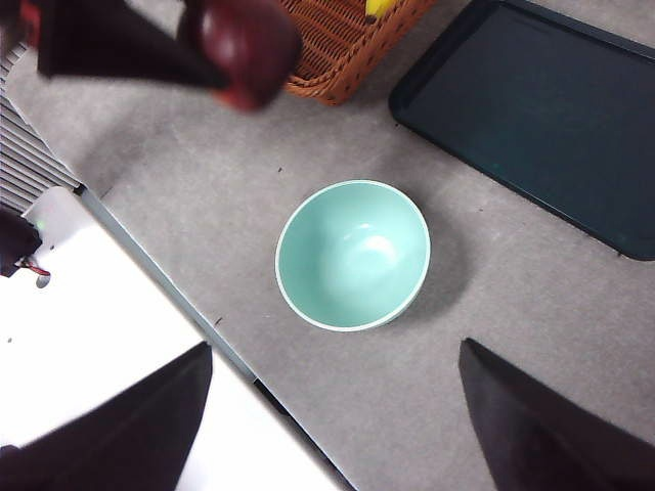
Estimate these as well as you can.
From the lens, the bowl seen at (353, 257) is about 39.7 cm away.
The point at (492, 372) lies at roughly 10.0 cm from the camera.
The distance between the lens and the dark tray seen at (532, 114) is 39.6 cm.
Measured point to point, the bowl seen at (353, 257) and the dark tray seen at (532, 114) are 19.6 cm apart.
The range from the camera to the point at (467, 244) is 37.7 cm.
